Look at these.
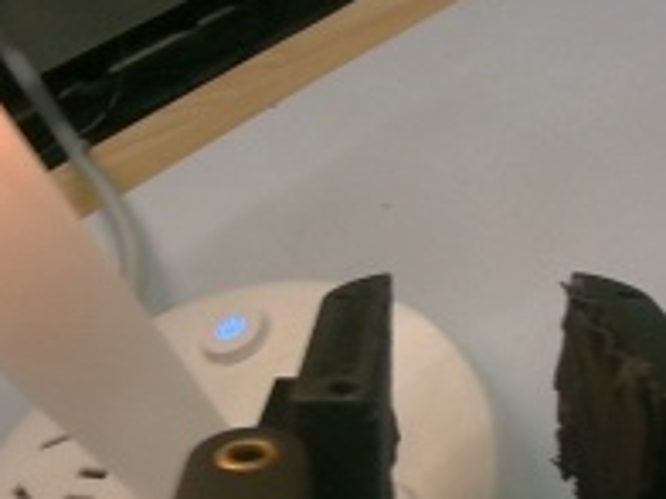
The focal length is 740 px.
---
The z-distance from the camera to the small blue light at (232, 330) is 17.4cm.
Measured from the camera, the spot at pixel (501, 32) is 30.9cm away.
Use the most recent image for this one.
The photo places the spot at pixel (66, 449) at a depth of 16.4cm.
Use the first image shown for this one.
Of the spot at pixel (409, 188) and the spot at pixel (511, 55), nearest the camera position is the spot at pixel (409, 188).
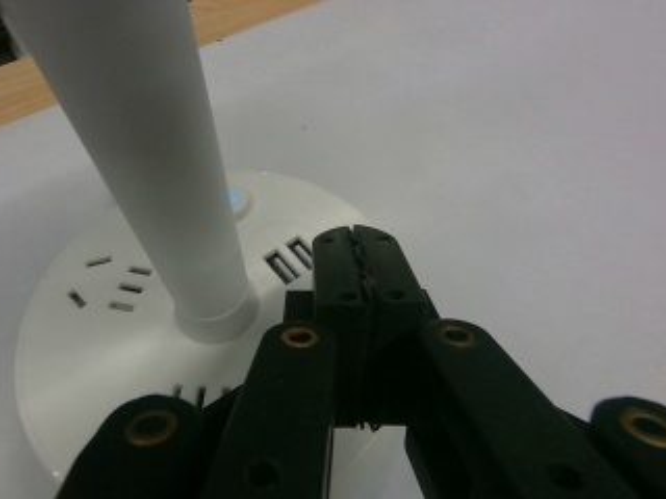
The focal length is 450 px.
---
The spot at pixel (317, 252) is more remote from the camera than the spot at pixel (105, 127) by 3.2cm.
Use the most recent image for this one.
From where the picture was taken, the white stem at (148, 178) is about 7.5cm away.
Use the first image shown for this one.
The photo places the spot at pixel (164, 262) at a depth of 26.1cm.
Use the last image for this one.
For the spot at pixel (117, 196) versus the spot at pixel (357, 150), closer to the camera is the spot at pixel (117, 196).
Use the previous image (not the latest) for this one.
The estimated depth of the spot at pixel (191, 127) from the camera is 34.8cm.
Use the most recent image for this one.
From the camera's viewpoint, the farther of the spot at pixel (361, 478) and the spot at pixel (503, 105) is the spot at pixel (503, 105).
